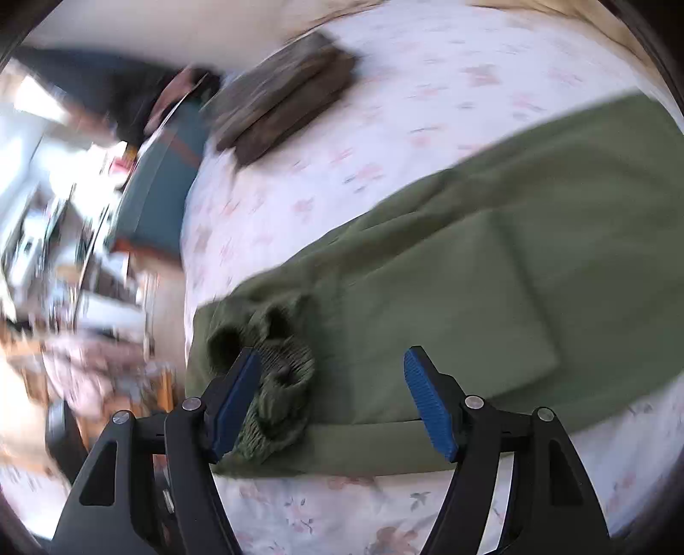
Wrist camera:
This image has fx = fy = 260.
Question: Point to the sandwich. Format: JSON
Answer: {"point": null}

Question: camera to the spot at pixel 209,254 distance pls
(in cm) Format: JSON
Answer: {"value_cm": 45.4}

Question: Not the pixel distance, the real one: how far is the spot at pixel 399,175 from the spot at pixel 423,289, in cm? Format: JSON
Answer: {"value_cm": 12.8}

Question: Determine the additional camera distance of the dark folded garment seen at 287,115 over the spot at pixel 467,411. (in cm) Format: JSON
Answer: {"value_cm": 29.4}

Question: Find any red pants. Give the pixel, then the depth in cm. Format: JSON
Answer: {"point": null, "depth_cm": null}

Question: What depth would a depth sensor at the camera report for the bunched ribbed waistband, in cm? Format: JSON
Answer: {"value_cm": 22.5}

